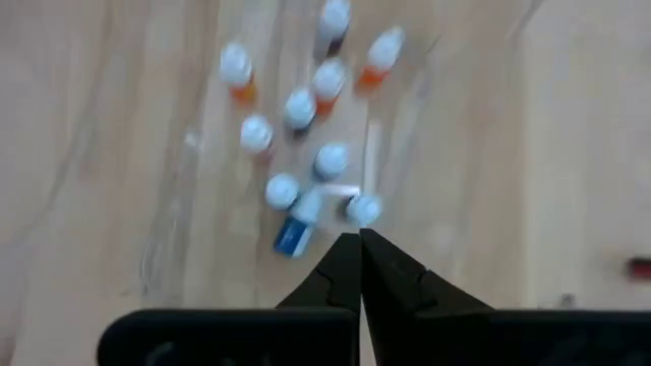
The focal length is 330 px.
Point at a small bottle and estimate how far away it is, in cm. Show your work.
Location: (236, 66)
Opposite edges: (221, 75), (252, 70)
Size in the image = √((252 − 221)² + (75 − 70)²) = 31 px
True size ≈ 1.7 cm
Depth = focal length × true size / size in the image = 330 × 1.7 / 31 = 18.1 cm
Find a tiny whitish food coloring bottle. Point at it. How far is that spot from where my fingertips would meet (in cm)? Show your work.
Where the fingertips would meet: pixel (359, 240), depth ≈ 10.9 cm
Tiny whitish food coloring bottle: pixel (281, 192), depth ≈ 17.4 cm
Ahead = object depth − fingertip depth = 17.4 − 10.9 = 6.5 cm
Right of the fingertips ≈ -3.5 cm
Down from the fingertips ≈ -1.5 cm
Distance = √(ahead² + right² + down²) = √(6.5² + (-3.5)² + (-1.5)²) = 7.5 cm
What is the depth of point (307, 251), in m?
0.211
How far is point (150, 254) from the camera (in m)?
0.200
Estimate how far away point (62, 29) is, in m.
0.208
